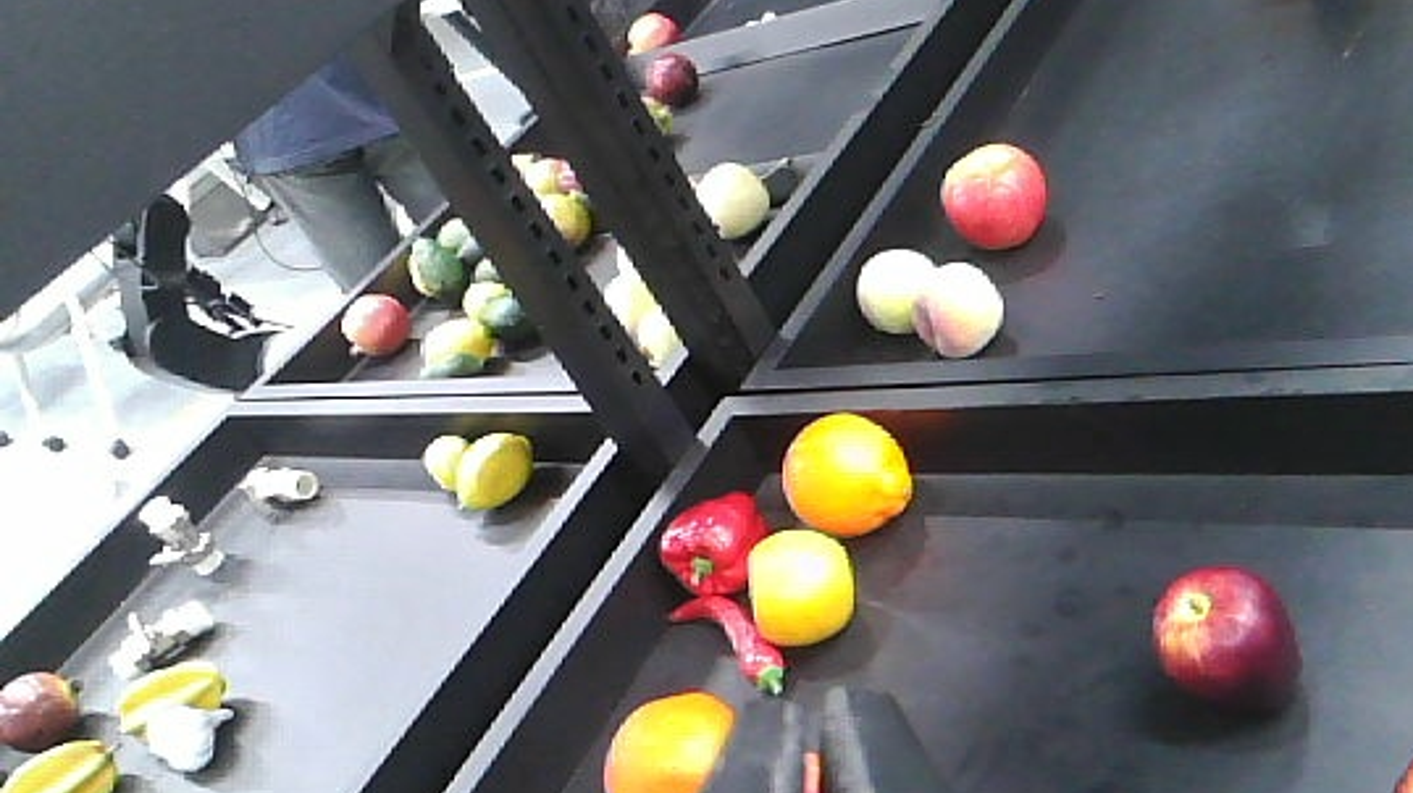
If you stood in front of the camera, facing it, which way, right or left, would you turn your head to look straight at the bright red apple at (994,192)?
left
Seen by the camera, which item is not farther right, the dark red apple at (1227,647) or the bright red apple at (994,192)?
the bright red apple
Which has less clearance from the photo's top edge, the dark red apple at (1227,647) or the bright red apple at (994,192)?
the bright red apple
